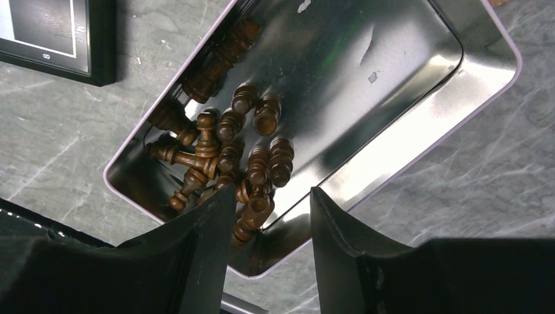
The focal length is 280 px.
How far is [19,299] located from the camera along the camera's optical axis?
0.030 metres

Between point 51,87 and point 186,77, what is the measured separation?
0.320ft

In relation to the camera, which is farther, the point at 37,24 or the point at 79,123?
the point at 79,123

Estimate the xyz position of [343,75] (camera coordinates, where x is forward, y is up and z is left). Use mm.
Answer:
(175, 49, -38)

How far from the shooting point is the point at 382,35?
16.4 centimetres

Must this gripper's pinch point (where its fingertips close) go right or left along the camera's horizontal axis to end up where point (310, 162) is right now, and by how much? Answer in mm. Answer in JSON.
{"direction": "right", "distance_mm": 25}

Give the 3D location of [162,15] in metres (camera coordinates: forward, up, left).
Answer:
(0.163, 0.081, 0.069)

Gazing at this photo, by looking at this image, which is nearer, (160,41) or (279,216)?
(160,41)

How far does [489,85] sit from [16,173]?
1.033ft

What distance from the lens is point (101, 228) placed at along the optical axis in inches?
9.25

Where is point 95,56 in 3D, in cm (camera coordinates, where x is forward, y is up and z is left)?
(15.9, 5.6, 10.6)

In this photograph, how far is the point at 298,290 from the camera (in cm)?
26.2

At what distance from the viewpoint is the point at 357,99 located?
0.181 meters

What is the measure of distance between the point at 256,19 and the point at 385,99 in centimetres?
9.3

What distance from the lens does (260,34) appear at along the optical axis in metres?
0.165

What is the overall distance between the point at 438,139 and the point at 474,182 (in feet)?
0.311

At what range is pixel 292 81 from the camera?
0.177m

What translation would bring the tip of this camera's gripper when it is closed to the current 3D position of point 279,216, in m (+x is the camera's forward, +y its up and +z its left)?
(0.070, -0.028, -0.003)

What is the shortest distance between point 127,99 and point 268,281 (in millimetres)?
190

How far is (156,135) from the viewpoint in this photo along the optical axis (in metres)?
0.188

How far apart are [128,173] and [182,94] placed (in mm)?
58

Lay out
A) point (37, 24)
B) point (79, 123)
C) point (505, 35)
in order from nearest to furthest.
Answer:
point (505, 35) < point (37, 24) < point (79, 123)

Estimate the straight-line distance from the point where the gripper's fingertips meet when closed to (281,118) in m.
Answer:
0.058

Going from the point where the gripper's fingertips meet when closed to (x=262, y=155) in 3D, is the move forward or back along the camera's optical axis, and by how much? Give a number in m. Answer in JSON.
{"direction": "forward", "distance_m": 0.039}

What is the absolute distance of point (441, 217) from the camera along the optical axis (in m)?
0.221

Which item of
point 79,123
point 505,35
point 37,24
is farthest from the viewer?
point 79,123

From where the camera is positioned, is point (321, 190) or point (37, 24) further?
point (37, 24)
